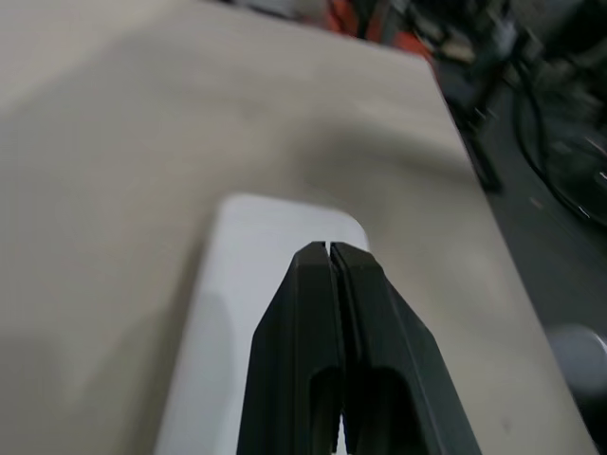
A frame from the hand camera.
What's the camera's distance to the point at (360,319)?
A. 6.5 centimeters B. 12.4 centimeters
A.

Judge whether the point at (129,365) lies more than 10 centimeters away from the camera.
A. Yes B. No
A.

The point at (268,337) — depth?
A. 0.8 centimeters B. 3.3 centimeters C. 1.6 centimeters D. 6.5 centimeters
D.

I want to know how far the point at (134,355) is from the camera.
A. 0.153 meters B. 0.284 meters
A.

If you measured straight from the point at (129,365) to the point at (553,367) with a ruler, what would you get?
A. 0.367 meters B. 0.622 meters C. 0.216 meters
C.

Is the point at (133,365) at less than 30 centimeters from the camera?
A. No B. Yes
B.

